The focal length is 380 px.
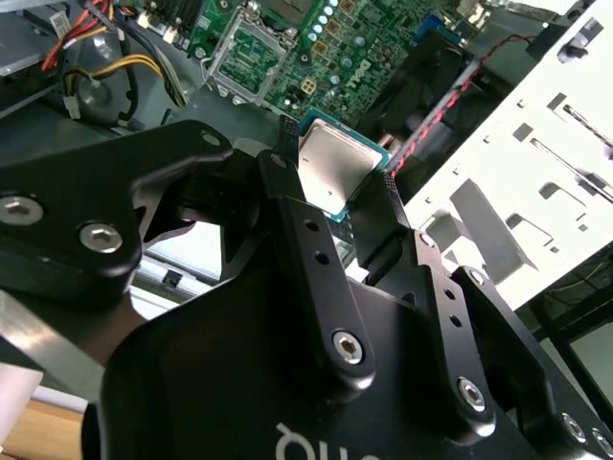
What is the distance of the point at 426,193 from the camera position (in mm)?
215

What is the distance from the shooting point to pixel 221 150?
0.350 ft

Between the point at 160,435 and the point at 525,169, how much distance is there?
1.415ft

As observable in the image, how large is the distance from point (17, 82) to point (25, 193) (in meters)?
0.279

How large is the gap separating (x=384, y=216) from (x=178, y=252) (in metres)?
0.169

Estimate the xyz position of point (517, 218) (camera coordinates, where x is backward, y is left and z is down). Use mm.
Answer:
(-425, -240, -11)

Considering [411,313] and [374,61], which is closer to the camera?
[411,313]

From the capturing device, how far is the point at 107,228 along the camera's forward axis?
0.223ft

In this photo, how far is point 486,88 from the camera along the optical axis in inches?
7.74

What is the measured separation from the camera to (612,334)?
51.81 inches

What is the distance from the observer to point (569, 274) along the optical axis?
160.6cm

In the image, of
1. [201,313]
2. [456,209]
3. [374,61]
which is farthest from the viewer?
[456,209]

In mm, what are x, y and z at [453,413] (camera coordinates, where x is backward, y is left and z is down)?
(-69, -27, 34)

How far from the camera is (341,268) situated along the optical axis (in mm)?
85

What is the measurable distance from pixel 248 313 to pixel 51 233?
36mm

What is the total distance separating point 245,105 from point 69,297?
0.292 m

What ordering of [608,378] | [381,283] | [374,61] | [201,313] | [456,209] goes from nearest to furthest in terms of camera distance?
[201,313] → [381,283] → [374,61] → [456,209] → [608,378]

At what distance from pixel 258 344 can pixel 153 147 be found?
5.6cm

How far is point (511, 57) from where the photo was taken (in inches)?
7.79

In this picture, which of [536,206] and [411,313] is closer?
[411,313]

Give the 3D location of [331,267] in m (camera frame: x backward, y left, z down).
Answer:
(-0.083, -0.006, 0.009)

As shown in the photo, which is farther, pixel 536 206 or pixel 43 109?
pixel 536 206

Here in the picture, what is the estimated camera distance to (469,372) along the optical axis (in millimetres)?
79
